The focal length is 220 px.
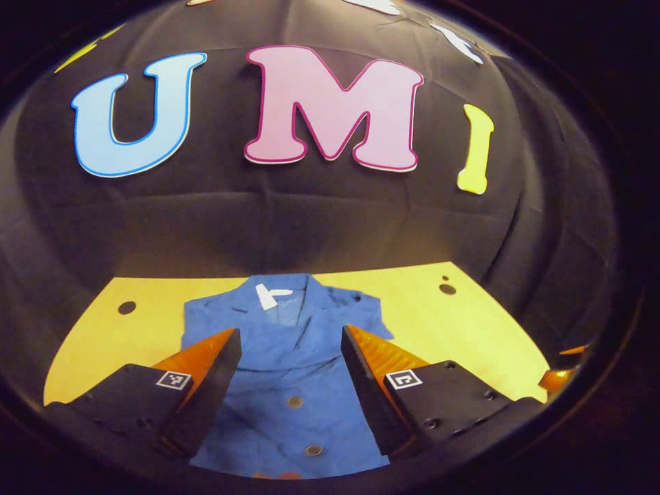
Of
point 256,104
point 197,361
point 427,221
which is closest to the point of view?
point 197,361

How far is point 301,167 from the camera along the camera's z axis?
354mm

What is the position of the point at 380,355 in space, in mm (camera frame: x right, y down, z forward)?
(27, 59, 94)

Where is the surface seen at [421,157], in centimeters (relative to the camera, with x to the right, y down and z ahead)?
(19.5, -20.7, 39.1)

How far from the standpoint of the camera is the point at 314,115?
11.51 inches

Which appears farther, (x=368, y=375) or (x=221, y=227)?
(x=221, y=227)

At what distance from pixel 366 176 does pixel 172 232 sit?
396 millimetres

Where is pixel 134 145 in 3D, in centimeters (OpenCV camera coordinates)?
(-31.0, -20.3, 21.6)

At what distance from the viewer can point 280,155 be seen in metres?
0.323

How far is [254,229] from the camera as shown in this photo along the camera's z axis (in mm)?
401

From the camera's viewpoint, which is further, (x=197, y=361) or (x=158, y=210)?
(x=158, y=210)

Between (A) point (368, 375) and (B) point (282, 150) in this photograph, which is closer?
(A) point (368, 375)

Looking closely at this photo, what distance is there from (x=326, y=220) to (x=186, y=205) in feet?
0.888

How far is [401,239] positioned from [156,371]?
531 mm

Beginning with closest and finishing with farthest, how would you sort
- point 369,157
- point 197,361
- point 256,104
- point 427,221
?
1. point 197,361
2. point 256,104
3. point 369,157
4. point 427,221

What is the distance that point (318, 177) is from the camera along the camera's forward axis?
0.373m

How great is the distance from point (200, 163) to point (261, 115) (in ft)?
0.440

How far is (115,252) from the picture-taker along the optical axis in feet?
1.042

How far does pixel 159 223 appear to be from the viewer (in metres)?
0.324

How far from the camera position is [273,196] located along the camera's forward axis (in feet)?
1.223

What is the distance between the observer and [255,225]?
39.6cm

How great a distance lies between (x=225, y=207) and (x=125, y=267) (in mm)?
327

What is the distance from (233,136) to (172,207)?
0.184m
